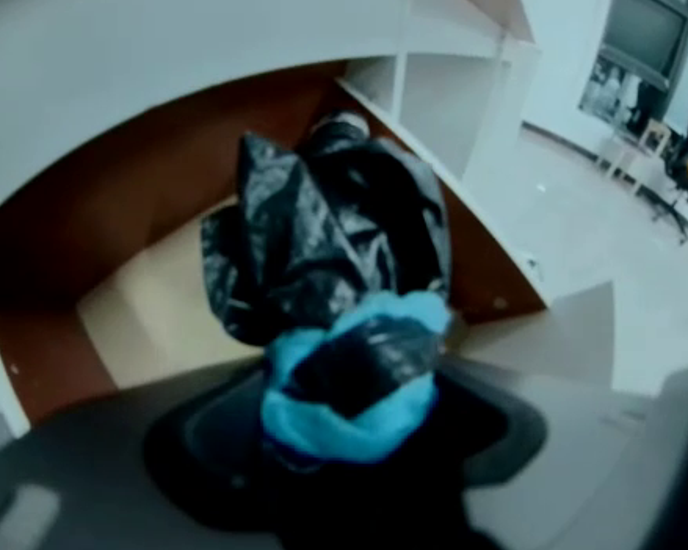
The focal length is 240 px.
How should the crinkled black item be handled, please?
Please grip it gently and lift it slowly so that it doesn't snag or tear.
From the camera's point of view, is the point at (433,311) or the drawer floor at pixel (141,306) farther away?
The drawer floor at pixel (141,306).
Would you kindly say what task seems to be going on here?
Moving a black item at an open drawer
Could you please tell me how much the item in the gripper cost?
Sorry, I can't tell.
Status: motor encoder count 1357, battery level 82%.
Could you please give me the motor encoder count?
The motor encoder count is 1357.
